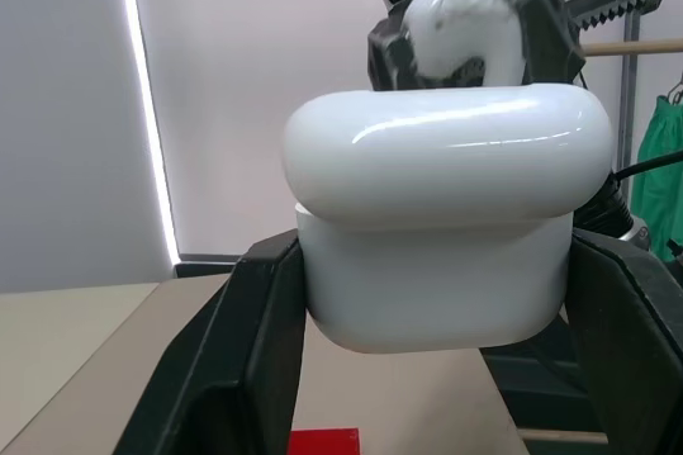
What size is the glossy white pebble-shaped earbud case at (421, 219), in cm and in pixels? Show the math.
Actual size ≈ 4.6 cm
Edges: (298, 225), (570, 213)
Size in the image = √((570 - 298)² + (225 - 213)²) = 272 px
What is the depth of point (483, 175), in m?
0.07
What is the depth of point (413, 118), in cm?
7.3
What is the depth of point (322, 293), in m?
0.09
